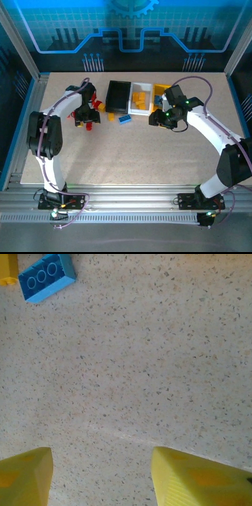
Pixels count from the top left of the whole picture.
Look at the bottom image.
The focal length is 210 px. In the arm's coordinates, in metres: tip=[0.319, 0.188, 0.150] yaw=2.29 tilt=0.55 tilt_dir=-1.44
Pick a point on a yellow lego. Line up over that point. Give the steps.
Yellow lego: at (4, 263)
Spot straight below the gripper: (162, 392)
Error right in the picture ~ -0.194 m
Error up in the picture ~ 0.150 m
Picture right, in the arm's axes = (cos(yaw), sin(yaw)) = (cos(2.29), sin(2.29)) = (-0.659, 0.752)
Picture up, in the arm's axes = (-sin(yaw), cos(yaw)) = (-0.752, -0.659)
Move = error right * picture right + error up * picture up = -0.194 * (-0.659, 0.752) + 0.150 * (-0.752, -0.659) = (0.015, -0.245) m
New position = tip + move = (0.319, 0.188) + (0.015, -0.245) = (0.334, -0.057) m
Length of the move = sqrt(0.015**2 + (-0.245)**2) = 0.245 m
Lined up before the move (within 0.02 m)? 0.245 >= 0.02, so no
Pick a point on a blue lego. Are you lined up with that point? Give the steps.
Blue lego: at (47, 274)
Spot straight below the gripper: (162, 392)
Error right in the picture ~ -0.122 m
Error up in the picture ~ 0.124 m
Picture right, in the arm's axes = (cos(yaw), sin(yaw)) = (cos(2.29), sin(2.29)) = (-0.659, 0.752)
Picture up, in the arm's axes = (-sin(yaw), cos(yaw)) = (-0.752, -0.659)
Move = error right * picture right + error up * picture up = -0.122 * (-0.659, 0.752) + 0.124 * (-0.752, -0.659) = (-0.013, -0.173) m
New position = tip + move = (0.319, 0.188) + (-0.013, -0.173) = (0.306, 0.015) m
Length of the move = sqrt((-0.013)**2 + (-0.173)**2) = 0.173 m
Lined up (within 0.02 m)? 0.173 >= 0.02, so no
